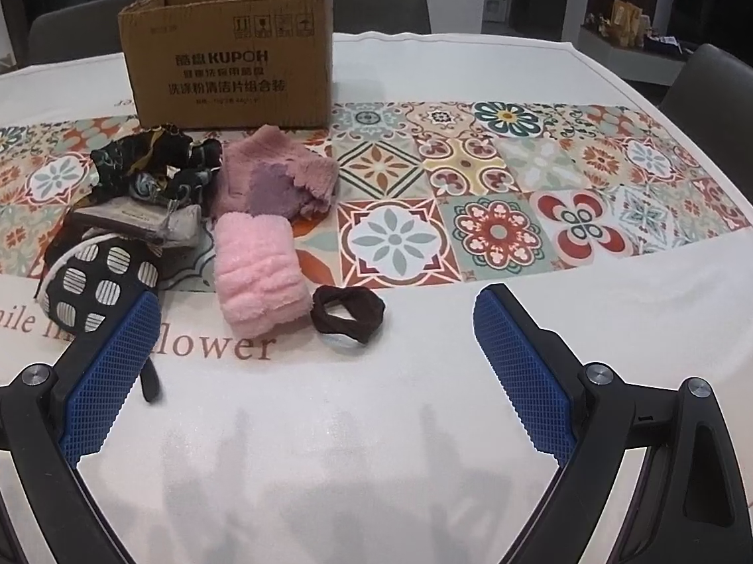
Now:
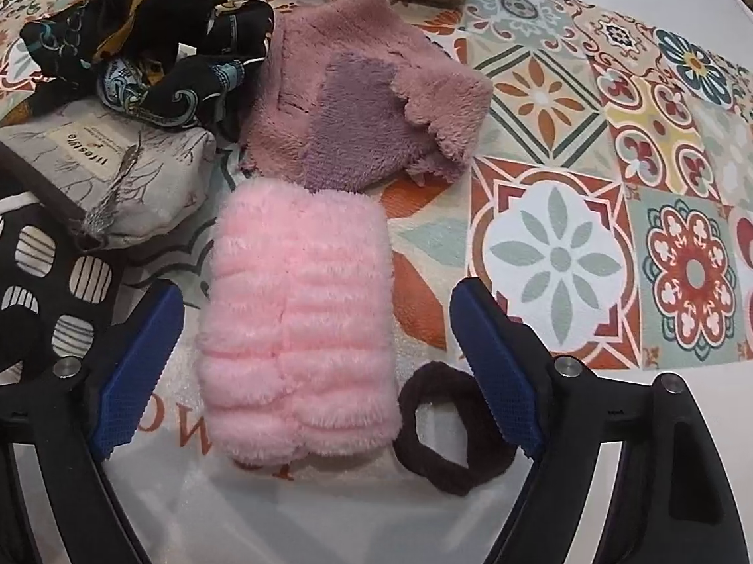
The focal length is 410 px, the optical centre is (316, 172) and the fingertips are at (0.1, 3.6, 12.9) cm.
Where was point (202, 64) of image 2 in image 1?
[190, 172]
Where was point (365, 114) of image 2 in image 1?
[274, 190]
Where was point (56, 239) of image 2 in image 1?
[130, 252]
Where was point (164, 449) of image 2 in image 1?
[196, 360]
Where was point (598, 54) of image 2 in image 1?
[421, 133]
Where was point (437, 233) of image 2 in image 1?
[321, 239]
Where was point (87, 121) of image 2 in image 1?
[128, 206]
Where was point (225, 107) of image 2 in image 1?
[202, 195]
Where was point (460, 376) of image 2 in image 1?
[339, 289]
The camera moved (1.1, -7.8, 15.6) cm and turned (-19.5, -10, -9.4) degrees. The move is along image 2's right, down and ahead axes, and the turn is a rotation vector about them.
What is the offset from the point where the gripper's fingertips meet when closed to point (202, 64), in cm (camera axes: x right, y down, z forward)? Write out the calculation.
In image 1: (190, 172)
Lens distortion: small
With the camera's turn undone = (190, 172) rotated by (19.5, 10, 9.4) degrees = (273, 14)
Disparity in x = 273 − 202 = 71 px
Pixels from centre = 273 − 316 = -43 px
Depth = (focal length × move right − pixels from centre × move ahead) / disparity = (410 × 1.1 − (-43) × 15.6) / 71 = (451 − (-670.8)) / 71 = 1121.8 / 71 = 15.8 cm
Right of the camera ≈ -4.6 cm
Down from the camera ≈ -4.4 cm
From the fingertips = (right, down, depth) − fingertips = (-4.6, -4.4, 15.8) − (0.1, 3.6, 12.9) = (-4.7, -8.0, 2.9) cm
Is that point where the fingertips would close? no
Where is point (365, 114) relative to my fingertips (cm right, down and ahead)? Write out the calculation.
In image 1: (274, 190)
Lens distortion: small
With the camera's turn undone = (274, 190) rotated by (19.5, 10, 9.4) degrees = (355, 46)
Disparity in y = 46 − 114 = -68 px
Pixels from centre = 46 − 172 = -126 px
Depth = (focal length × move down − pixels from centre × move ahead) / disparity = (410 × (-7.8) − (-126) × 15.6) / (-68) = (-3198 − (-1965.6)) / (-68) = -1232.4 / (-68) = 18.1 cm
Right of the camera = (x − centre x) × depth / focal length = (365 − 316) × 18.1 / 410 = 2.2 cm
Down from the camera = (y − centre y) × depth / focal length = (114 − 172) × 18.1 / 410 = -2.6 cm
From the fingertips = (right, down, depth) − fingertips = (2.2, -2.6, 18.1) − (0.1, 3.6, 12.9) = (2.1, -6.2, 5.2) cm
Is that point where the fingertips would close? no
